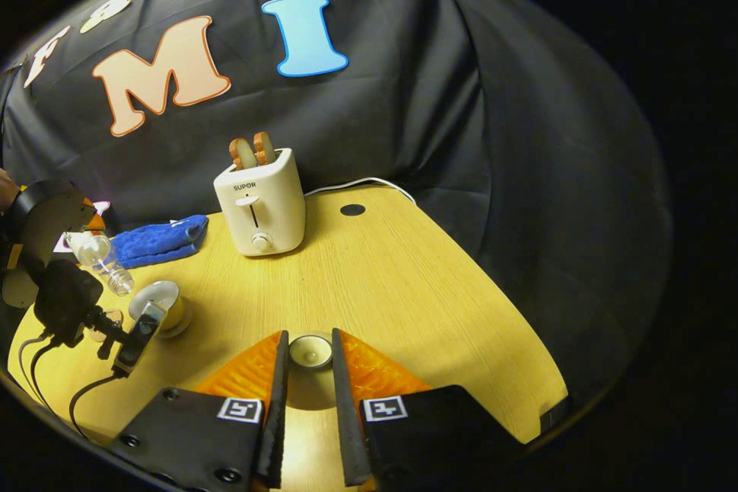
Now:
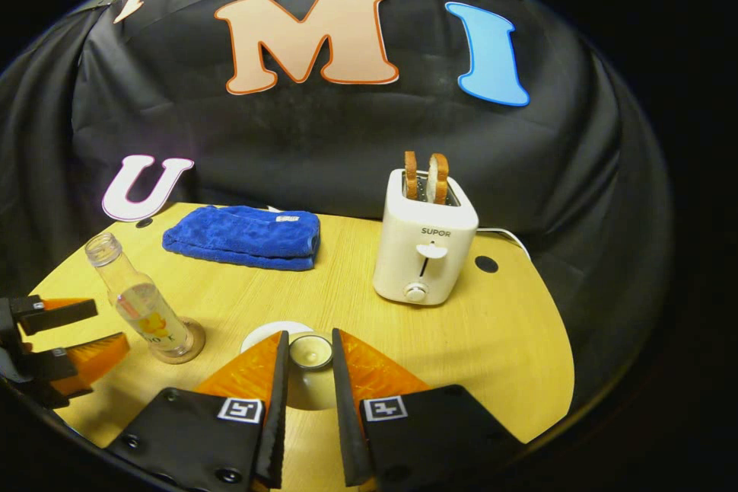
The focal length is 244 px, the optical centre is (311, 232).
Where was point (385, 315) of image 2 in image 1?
[251, 272]
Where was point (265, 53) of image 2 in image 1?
[131, 98]
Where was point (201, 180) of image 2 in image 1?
[119, 216]
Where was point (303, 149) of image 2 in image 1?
[180, 165]
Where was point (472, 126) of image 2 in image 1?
[302, 101]
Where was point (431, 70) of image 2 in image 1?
[255, 69]
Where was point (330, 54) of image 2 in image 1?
[176, 84]
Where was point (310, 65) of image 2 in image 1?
[164, 97]
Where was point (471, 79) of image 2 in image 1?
[288, 64]
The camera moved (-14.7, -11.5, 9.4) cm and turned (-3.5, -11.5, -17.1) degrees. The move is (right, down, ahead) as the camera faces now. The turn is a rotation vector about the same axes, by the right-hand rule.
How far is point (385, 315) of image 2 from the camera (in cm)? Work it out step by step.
In image 1: (251, 272)
Lens distortion: too large to triangulate
Depth ≈ 33.6 cm
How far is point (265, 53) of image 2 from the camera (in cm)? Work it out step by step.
In image 1: (131, 98)
Lens distortion: too large to triangulate
Depth ≈ 39.9 cm
